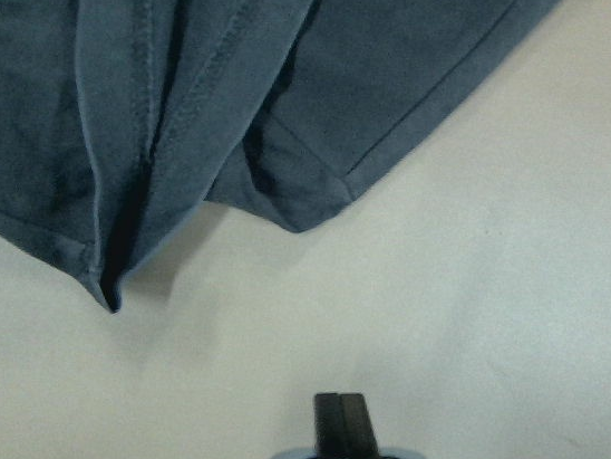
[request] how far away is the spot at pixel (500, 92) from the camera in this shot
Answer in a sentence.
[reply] The estimated depth of the spot at pixel (500, 92) from the camera is 8.7 inches.
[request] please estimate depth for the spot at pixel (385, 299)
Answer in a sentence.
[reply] From the viewpoint of this photo, the spot at pixel (385, 299) is 8.2 inches away.
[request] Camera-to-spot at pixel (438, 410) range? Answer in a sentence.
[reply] Seen from the camera, the spot at pixel (438, 410) lies at a depth of 8.2 inches.
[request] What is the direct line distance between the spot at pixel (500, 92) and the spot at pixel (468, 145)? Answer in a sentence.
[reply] The actual distance between the spot at pixel (500, 92) and the spot at pixel (468, 145) is close to 1.1 inches.
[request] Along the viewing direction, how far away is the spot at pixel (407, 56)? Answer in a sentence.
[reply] The spot at pixel (407, 56) lies at roughly 8.2 inches from the camera.
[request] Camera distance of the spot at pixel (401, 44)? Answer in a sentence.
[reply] Looking through the camera, the spot at pixel (401, 44) is about 8.2 inches away.
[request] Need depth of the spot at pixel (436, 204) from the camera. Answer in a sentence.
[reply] From the lens, the spot at pixel (436, 204) is about 8.5 inches away.
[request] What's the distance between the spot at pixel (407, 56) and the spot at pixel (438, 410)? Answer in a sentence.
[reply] As the crow flies, the spot at pixel (407, 56) to the spot at pixel (438, 410) is 5.6 inches.
